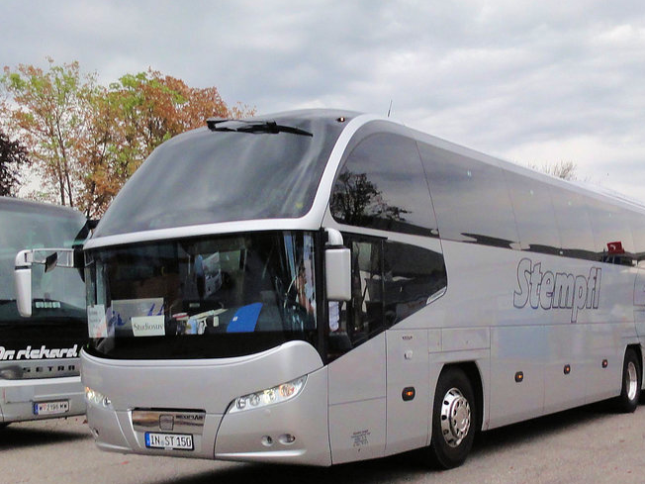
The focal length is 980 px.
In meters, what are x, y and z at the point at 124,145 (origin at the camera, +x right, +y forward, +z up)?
(-6.33, 31.35, 3.06)

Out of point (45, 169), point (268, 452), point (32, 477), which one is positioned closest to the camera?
point (268, 452)

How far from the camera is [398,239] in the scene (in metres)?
8.93

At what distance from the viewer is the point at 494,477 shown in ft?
30.1

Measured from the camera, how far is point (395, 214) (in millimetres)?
8972

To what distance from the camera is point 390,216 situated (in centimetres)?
889

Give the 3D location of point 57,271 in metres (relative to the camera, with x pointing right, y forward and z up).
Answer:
(-3.41, 12.72, -0.38)

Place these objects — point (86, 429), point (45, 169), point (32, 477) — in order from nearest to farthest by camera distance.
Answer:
1. point (32, 477)
2. point (86, 429)
3. point (45, 169)

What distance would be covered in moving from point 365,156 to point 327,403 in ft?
7.48

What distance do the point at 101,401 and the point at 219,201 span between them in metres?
2.00

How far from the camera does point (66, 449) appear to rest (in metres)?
12.0

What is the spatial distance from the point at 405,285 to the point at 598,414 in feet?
25.0

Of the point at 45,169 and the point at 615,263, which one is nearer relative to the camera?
the point at 615,263

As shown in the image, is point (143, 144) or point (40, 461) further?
point (143, 144)

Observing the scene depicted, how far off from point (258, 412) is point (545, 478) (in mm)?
3044

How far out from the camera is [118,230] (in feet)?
28.0

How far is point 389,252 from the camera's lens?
8769 millimetres

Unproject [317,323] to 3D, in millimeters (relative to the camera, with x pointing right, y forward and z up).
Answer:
(-42, 7741, -636)

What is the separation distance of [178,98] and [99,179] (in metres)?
4.30

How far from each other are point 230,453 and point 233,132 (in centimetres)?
281

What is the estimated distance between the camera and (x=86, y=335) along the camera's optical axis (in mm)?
12907

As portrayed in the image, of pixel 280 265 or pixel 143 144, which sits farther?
pixel 143 144

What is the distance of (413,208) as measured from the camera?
30.5 feet
